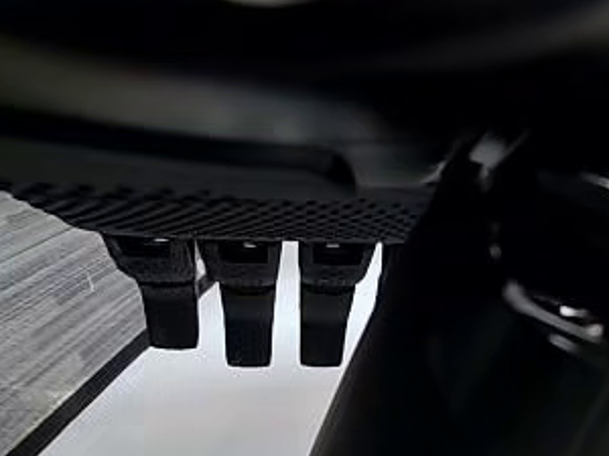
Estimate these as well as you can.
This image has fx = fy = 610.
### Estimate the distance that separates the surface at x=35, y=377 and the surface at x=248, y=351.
91.7 cm.

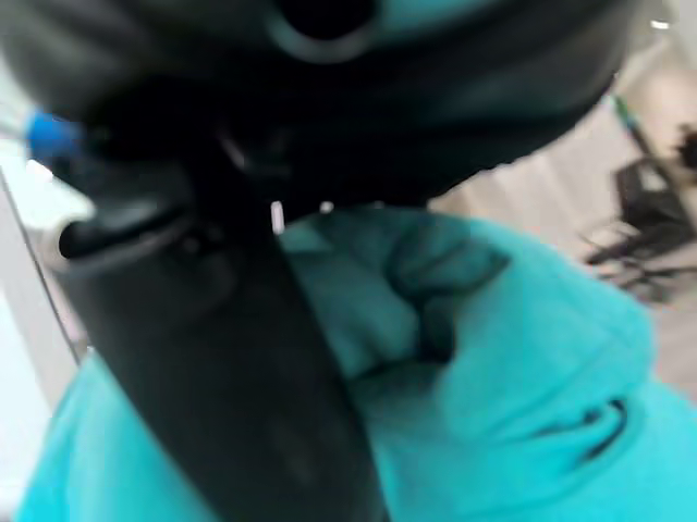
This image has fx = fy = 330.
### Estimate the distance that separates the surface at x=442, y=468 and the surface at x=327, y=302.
4.1 cm.

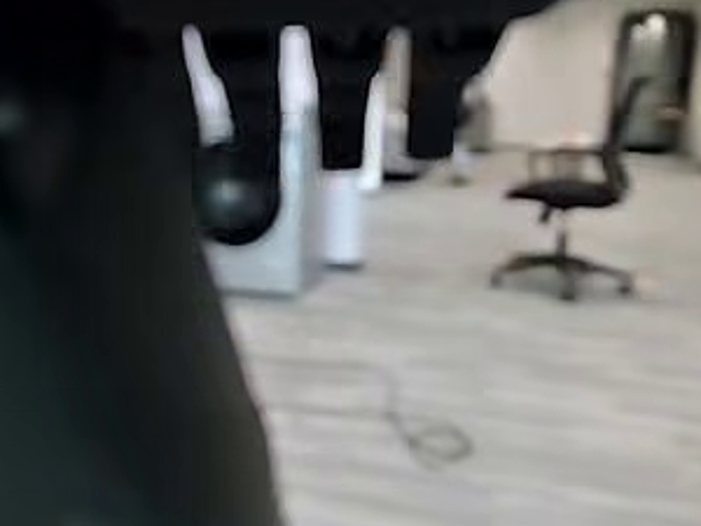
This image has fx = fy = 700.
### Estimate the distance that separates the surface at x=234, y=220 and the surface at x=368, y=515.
135.2 cm.

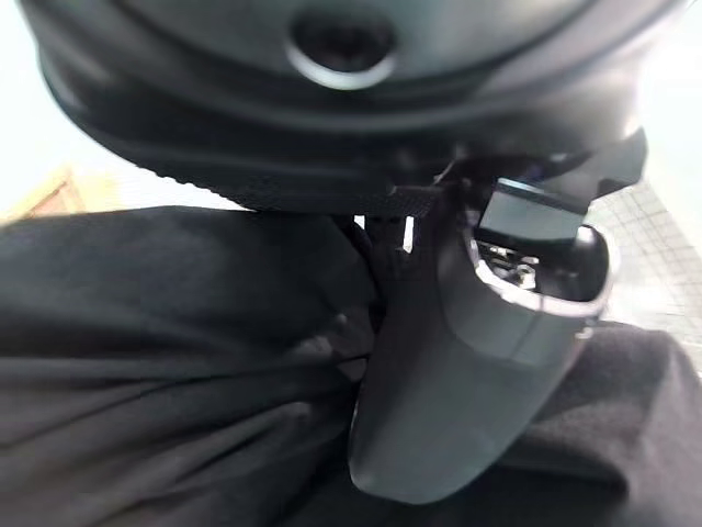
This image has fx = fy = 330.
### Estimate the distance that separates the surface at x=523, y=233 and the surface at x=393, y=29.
4.3 cm.

